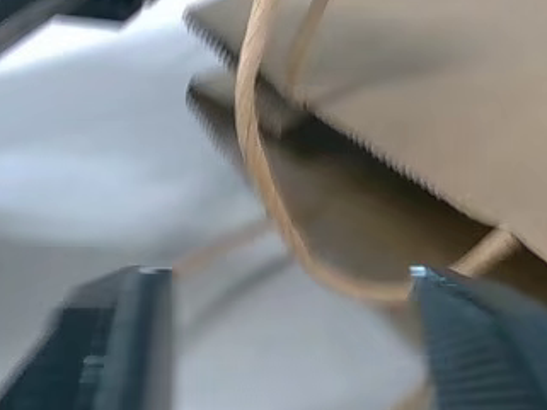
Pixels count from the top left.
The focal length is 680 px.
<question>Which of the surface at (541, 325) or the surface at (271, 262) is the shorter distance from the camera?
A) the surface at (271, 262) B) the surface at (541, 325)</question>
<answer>B</answer>
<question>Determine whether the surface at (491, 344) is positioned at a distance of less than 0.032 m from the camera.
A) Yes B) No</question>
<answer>B</answer>
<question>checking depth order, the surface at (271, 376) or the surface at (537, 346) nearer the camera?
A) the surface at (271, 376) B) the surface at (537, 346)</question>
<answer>B</answer>
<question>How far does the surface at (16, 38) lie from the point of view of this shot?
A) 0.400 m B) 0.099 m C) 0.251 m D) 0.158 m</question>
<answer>D</answer>
